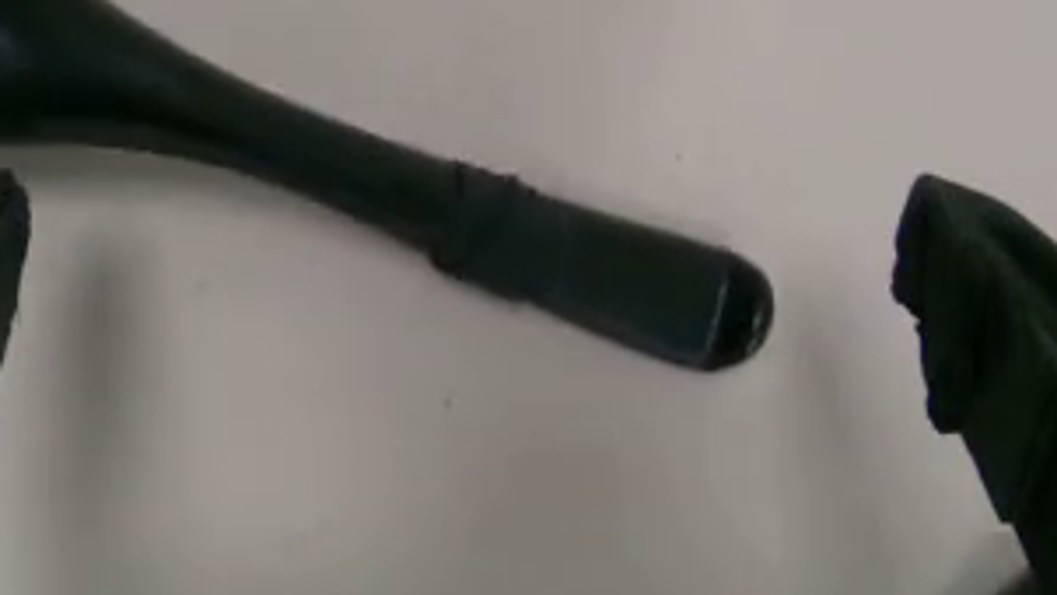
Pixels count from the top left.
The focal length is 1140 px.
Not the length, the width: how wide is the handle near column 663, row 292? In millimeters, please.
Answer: 14
